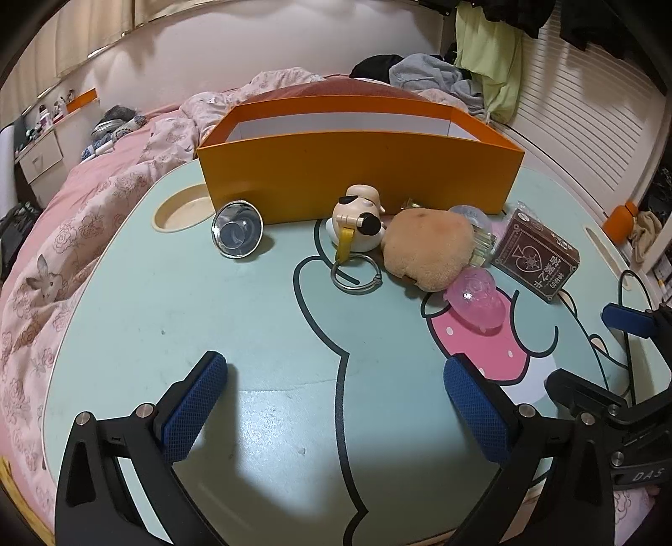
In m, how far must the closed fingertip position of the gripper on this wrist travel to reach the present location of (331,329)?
0.014

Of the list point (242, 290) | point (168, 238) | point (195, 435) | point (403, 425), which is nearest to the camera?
point (195, 435)

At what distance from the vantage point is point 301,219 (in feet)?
0.588

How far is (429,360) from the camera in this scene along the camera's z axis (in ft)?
0.368

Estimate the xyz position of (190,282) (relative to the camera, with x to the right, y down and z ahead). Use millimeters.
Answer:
(-87, 1, 140)

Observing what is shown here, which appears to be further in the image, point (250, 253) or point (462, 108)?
point (462, 108)

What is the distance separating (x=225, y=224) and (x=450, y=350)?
0.469 ft

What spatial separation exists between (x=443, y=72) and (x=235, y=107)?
1.053 metres

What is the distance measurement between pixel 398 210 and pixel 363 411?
141mm

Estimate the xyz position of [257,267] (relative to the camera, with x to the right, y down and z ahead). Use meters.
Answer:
(-0.045, -0.008, 0.148)

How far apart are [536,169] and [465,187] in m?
0.794

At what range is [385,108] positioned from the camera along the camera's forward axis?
22.0 cm

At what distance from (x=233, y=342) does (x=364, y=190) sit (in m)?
0.109

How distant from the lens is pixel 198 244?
0.162 metres

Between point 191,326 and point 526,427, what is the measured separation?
0.150m

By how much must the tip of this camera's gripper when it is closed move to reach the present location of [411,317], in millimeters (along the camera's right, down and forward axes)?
(40, -16, -3)

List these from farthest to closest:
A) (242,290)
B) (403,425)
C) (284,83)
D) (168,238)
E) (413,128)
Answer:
(284,83)
(413,128)
(168,238)
(242,290)
(403,425)

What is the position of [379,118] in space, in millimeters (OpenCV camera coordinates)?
(47, -170, 228)

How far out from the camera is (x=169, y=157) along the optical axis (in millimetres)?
382

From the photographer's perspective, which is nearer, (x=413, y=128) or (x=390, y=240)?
(x=390, y=240)

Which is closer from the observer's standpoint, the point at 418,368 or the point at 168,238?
the point at 418,368

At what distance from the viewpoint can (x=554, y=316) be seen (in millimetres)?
125

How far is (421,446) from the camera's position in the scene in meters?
0.086

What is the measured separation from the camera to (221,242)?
0.473ft

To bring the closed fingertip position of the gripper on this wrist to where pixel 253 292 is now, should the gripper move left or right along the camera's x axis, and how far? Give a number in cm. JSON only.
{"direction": "left", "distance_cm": 4.3}

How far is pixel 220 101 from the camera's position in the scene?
629 mm

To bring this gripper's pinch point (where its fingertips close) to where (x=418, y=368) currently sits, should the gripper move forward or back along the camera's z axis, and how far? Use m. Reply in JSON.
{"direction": "back", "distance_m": 0.021}
